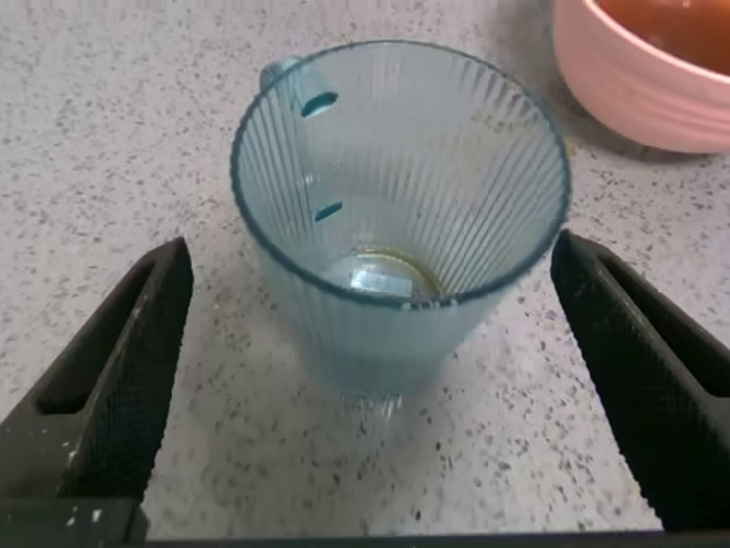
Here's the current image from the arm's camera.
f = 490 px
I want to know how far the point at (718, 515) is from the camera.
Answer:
0.074 m
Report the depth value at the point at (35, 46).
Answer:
0.291 m
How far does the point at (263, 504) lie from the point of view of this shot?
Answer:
0.180 m
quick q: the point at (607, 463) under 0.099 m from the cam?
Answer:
nope
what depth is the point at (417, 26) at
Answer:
0.313 m
